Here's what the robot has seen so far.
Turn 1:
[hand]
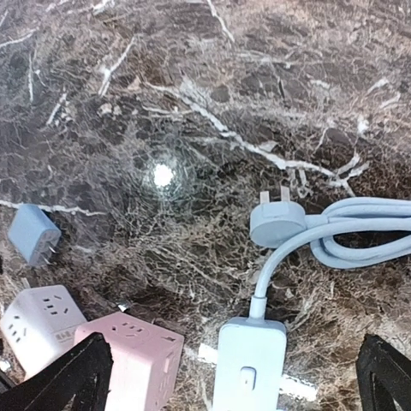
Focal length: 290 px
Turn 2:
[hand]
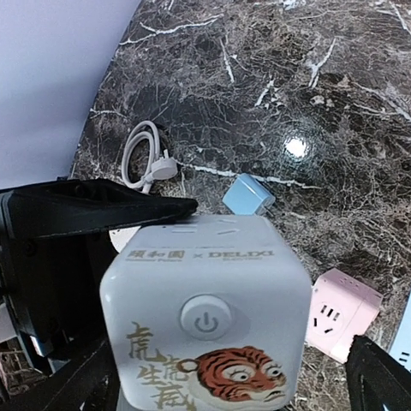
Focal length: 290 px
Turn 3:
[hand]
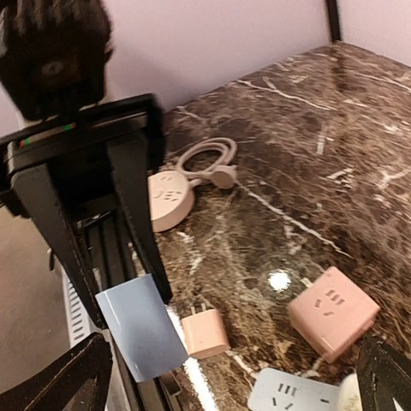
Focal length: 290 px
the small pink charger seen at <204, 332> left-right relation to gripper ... left
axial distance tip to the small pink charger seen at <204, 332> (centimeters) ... 13.3
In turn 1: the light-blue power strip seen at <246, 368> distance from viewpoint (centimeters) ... 17.0
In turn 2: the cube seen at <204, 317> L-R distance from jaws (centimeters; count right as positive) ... -0.8
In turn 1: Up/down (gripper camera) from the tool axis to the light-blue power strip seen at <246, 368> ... down
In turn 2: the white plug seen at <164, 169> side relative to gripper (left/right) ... left
